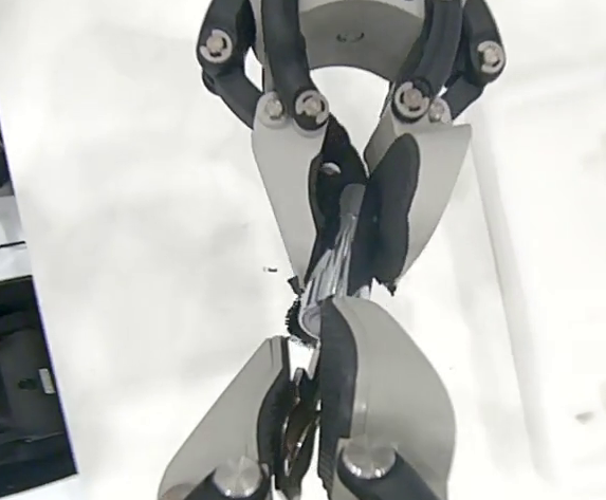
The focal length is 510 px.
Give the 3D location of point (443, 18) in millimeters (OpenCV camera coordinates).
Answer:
(38, -64, 149)

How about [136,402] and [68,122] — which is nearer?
[136,402]

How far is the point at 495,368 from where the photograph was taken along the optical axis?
1.306 feet

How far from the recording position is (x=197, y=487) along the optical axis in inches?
3.15

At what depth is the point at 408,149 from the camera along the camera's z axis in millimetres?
143

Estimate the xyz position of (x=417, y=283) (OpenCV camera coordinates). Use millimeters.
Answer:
(91, 28, 415)

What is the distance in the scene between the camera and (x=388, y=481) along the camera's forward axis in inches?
3.07

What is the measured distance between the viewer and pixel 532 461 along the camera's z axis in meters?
0.38

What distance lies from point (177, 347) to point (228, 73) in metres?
0.32

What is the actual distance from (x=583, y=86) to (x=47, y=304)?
47.3 centimetres

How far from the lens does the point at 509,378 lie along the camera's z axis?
1.298 feet

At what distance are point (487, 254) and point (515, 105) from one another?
113 millimetres

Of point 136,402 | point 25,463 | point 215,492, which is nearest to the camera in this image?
point 215,492

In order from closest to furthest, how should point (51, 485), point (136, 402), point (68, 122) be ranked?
point (136, 402), point (68, 122), point (51, 485)

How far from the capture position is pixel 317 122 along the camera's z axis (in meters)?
0.15

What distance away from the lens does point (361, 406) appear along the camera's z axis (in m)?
0.09

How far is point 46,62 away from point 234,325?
287 mm

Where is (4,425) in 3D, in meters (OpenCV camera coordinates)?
(-0.464, 0.268, 0.745)

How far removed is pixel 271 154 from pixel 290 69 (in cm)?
2.3

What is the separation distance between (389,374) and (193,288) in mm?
359

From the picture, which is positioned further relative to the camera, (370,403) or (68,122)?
(68,122)

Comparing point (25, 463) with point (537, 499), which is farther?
point (25, 463)

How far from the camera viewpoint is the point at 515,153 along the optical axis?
38.5 centimetres
